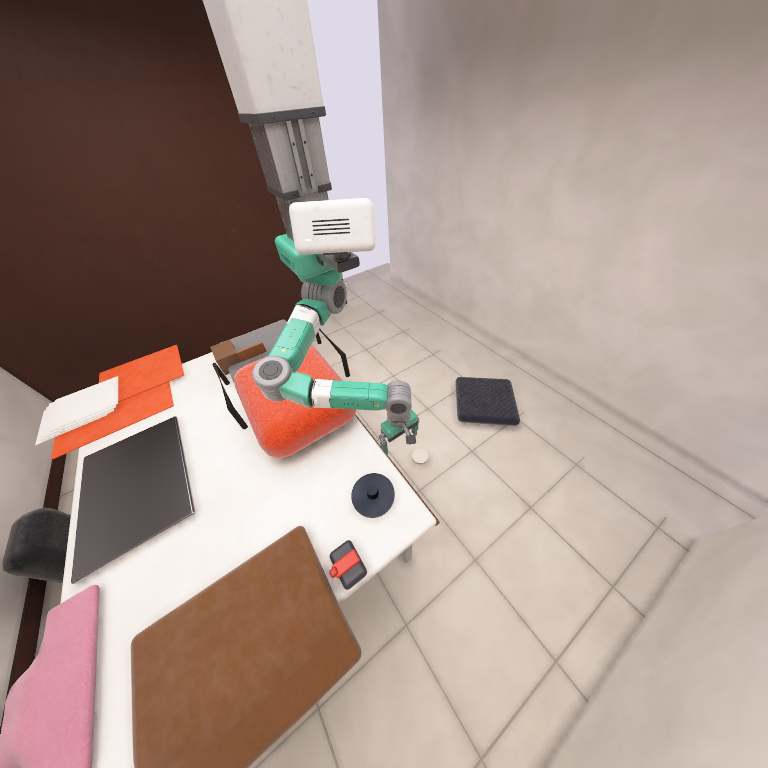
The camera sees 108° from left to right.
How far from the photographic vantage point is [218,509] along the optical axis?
1.149 meters

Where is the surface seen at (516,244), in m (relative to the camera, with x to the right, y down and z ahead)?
(1.089, -1.147, 2.272)

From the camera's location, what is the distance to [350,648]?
2.770 feet

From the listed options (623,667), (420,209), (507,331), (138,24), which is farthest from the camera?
(420,209)

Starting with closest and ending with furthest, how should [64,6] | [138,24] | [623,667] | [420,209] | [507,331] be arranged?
[623,667] → [64,6] → [138,24] → [507,331] → [420,209]

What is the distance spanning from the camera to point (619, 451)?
6.523 ft

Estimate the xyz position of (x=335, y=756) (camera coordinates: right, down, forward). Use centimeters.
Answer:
(-20.3, 155.7, 115.6)

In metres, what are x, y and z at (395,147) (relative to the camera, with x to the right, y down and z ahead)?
(0.120, -2.458, 2.873)

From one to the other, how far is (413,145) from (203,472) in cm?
325.3

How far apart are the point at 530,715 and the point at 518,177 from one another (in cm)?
308.8

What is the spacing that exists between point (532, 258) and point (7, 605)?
12.814ft

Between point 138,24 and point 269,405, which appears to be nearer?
point 269,405

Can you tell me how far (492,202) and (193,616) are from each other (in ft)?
9.957

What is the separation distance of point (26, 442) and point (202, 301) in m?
1.625

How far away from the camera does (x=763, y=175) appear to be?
1.211 metres

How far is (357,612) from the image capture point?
1.469 metres

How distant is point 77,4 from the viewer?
4.905 feet

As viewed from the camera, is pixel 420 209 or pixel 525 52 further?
pixel 420 209

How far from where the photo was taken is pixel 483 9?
1.757m

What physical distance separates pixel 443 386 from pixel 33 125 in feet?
10.363

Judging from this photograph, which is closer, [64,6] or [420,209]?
[64,6]

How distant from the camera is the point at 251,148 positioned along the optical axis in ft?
7.287

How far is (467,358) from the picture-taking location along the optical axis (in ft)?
9.033
